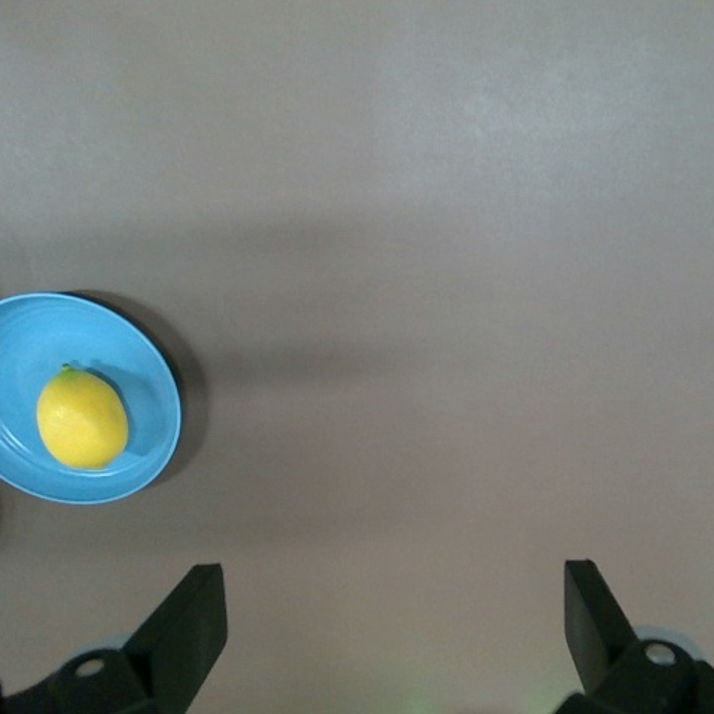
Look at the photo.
the lemon at x=82, y=417 lateral offset from the jaws - left 0.275 metres
forward gap from fingertips along the gripper's axis to the lemon at x=82, y=417 - 0.307 metres
